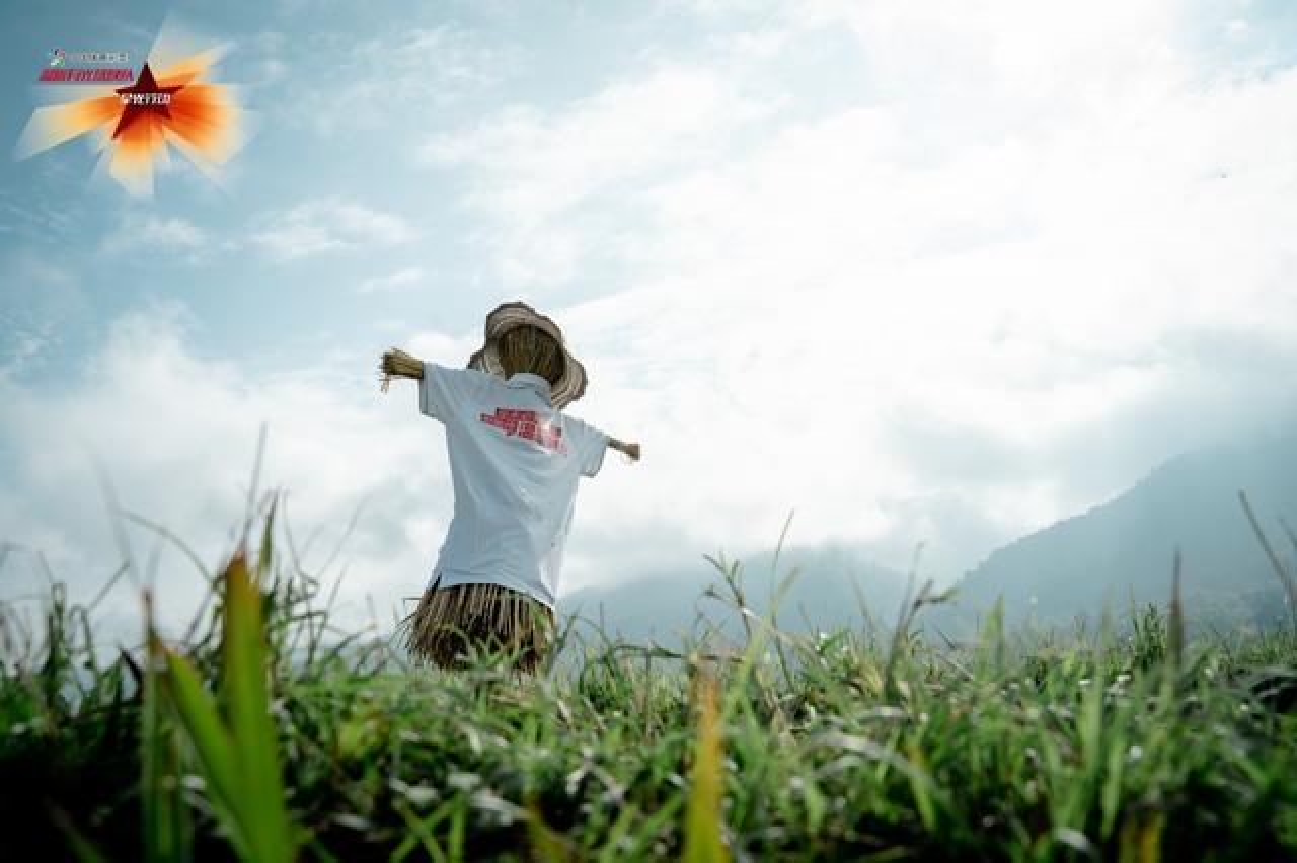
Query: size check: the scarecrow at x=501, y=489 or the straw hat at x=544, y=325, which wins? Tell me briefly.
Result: Larger one: the scarecrow.
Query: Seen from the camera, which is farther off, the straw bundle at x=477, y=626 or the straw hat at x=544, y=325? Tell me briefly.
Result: The straw hat is the more distant one.
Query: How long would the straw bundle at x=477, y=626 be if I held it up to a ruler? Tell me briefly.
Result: I'd put the straw bundle at x=477, y=626 at 0.47 metres.
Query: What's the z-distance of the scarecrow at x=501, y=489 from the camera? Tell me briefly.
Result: Roughly 3.33 metres from the viewpoint.
